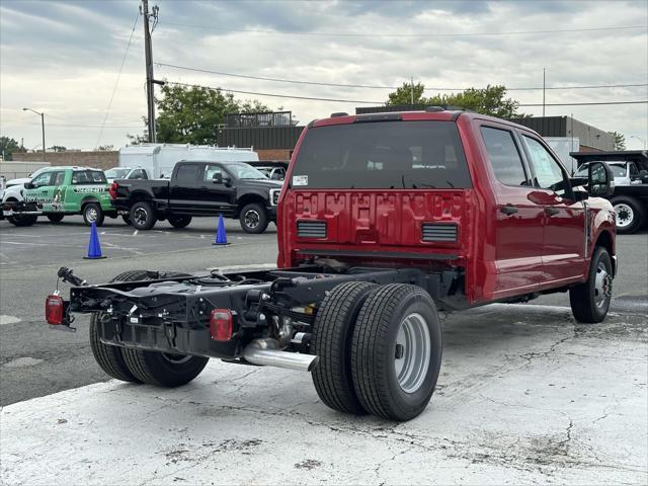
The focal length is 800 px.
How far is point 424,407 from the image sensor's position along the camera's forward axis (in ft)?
17.2

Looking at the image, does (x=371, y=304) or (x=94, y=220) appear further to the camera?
(x=94, y=220)

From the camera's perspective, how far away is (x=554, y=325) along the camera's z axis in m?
8.48

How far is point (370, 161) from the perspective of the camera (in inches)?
266

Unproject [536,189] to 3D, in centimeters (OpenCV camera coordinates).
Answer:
(190, -48, 714)

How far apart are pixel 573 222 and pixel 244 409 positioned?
4.06 metres

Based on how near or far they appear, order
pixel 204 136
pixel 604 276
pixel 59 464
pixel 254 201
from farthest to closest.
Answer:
pixel 204 136, pixel 254 201, pixel 604 276, pixel 59 464

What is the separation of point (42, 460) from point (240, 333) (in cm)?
135

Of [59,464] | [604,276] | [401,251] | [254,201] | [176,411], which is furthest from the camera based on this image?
[254,201]

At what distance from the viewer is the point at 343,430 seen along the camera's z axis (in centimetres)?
495

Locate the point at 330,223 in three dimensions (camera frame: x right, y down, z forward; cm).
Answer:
(6, -17, 688)

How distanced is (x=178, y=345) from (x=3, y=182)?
1001 inches

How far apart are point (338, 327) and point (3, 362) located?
3.60 m

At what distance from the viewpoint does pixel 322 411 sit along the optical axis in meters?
5.37

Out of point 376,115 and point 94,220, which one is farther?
point 94,220

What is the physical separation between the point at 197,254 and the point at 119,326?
445 inches

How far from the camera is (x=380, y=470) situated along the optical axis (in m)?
4.29

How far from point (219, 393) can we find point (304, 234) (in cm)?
176

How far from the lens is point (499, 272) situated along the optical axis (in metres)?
6.40

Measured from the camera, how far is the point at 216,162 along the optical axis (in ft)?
73.8

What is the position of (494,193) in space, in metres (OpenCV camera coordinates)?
(1.35, -0.39, 6.29)

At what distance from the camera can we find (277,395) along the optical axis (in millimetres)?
5809

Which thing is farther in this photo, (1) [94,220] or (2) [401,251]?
(1) [94,220]
